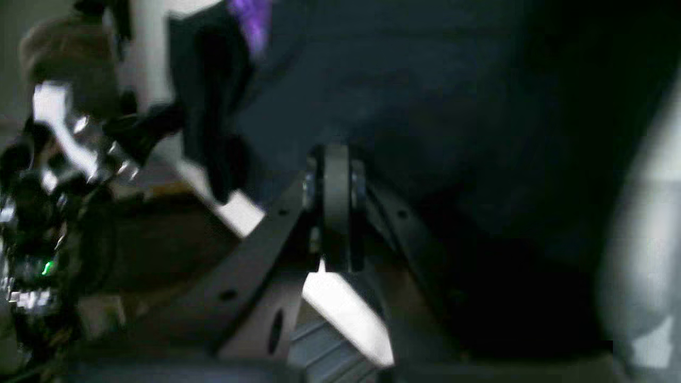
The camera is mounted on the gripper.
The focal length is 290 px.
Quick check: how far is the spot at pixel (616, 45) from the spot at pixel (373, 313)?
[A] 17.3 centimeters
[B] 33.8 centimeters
[A]

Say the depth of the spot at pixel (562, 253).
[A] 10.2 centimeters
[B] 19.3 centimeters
[A]

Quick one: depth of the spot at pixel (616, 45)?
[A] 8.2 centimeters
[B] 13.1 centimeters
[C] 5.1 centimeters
[A]

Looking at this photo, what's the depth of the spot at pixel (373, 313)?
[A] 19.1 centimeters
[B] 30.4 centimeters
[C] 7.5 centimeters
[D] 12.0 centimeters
[A]

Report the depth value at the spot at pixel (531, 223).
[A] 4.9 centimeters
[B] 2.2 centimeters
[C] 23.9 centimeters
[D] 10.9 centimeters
[D]

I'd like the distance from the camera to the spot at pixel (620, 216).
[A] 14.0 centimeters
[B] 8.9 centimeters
[B]

